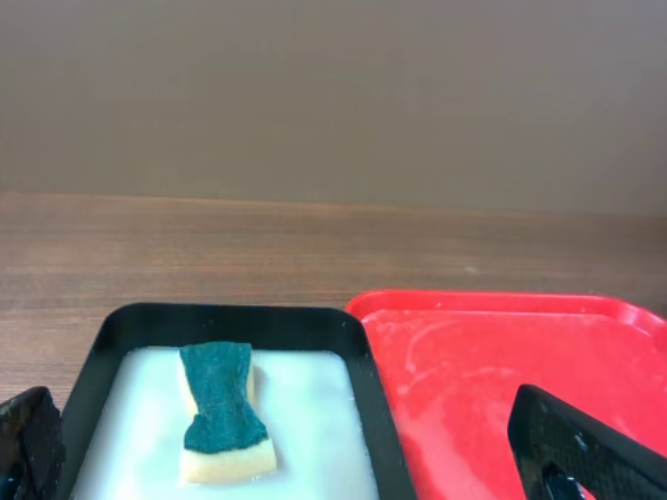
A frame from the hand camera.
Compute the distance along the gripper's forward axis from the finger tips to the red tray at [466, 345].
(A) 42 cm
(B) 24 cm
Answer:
B
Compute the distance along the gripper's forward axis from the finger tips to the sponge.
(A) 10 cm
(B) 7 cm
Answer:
A
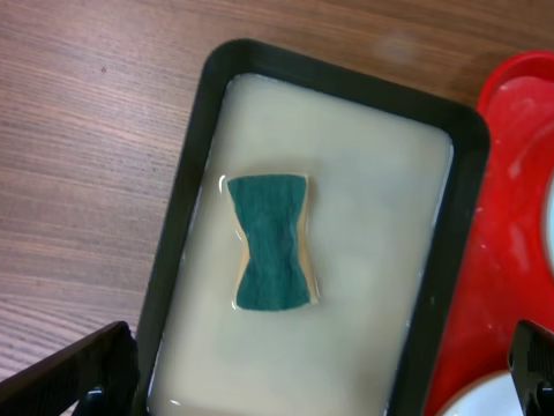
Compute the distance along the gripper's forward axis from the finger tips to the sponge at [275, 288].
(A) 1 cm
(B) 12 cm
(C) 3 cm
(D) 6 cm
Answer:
B
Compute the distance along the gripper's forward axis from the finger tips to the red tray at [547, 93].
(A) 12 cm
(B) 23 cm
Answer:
B
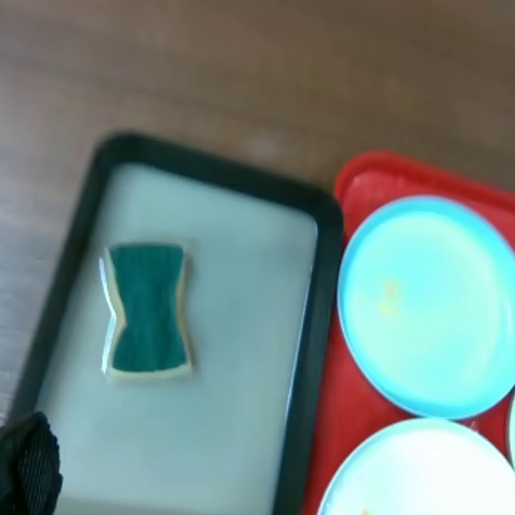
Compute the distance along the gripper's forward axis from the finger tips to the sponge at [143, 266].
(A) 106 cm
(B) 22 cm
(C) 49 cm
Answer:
B
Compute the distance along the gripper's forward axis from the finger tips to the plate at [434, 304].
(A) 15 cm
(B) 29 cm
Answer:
B
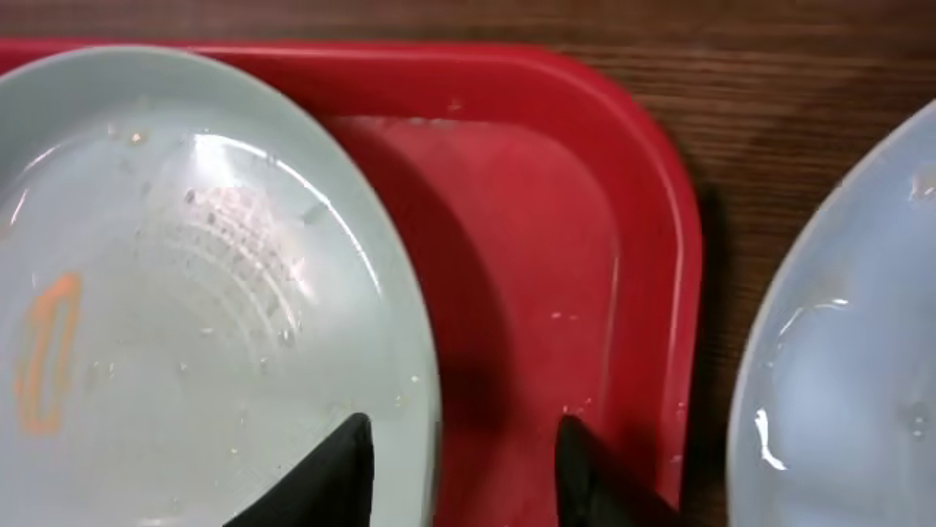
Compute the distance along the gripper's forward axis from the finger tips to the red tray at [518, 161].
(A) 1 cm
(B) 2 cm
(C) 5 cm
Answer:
C
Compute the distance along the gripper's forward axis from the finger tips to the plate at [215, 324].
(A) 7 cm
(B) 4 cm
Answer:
B
